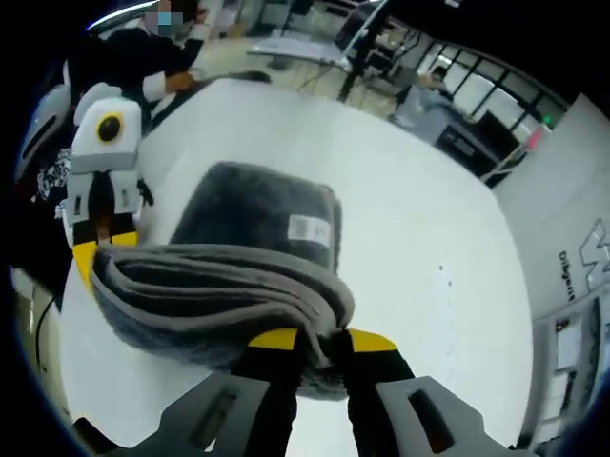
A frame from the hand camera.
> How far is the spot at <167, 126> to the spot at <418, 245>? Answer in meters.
That's roughly 0.530 meters.
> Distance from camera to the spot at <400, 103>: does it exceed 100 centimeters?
yep
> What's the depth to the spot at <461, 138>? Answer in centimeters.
About 154.1 centimeters.
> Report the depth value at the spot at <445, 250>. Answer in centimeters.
About 33.5 centimeters from the camera.
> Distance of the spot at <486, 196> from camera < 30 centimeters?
nope
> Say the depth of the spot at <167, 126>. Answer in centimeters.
The spot at <167, 126> sits about 27.3 centimeters away.
